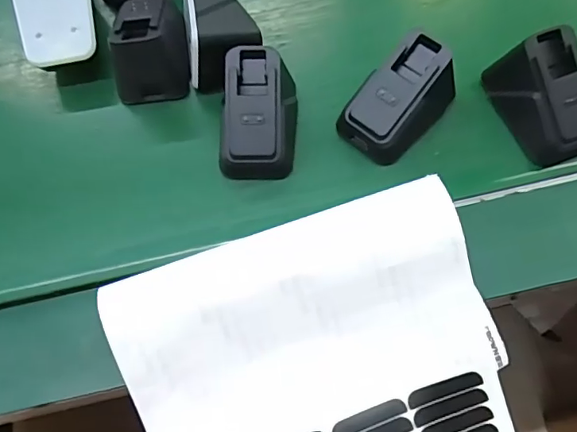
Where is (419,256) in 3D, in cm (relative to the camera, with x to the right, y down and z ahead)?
(6.0, 1.9, 22.8)

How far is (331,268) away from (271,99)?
10.0cm

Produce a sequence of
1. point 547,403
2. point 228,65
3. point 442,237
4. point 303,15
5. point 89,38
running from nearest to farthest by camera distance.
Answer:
1. point 442,237
2. point 228,65
3. point 89,38
4. point 303,15
5. point 547,403

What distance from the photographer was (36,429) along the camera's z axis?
502 millimetres

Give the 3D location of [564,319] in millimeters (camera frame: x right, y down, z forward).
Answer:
(529, 199, 943)

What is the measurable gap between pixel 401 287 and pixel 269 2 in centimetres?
21.6

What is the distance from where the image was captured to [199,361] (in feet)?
0.75

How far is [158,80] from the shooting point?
0.955 ft

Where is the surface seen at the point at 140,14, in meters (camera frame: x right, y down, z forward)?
(-0.087, -0.118, 0.290)

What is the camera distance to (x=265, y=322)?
226 mm

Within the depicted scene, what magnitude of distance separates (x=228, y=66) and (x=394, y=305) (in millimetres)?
153

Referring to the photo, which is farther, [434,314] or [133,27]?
[133,27]

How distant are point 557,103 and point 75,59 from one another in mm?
273

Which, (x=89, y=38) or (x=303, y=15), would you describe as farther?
(x=303, y=15)

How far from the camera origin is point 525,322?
3.082ft

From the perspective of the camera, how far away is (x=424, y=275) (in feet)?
0.76

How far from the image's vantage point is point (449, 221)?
0.742ft

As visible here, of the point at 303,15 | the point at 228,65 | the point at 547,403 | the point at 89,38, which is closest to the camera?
the point at 228,65

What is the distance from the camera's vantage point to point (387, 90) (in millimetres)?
267

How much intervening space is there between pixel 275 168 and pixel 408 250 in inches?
3.54

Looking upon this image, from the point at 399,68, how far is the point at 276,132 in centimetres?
7.8

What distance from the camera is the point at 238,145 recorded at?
0.27 m

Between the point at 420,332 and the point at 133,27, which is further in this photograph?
the point at 133,27
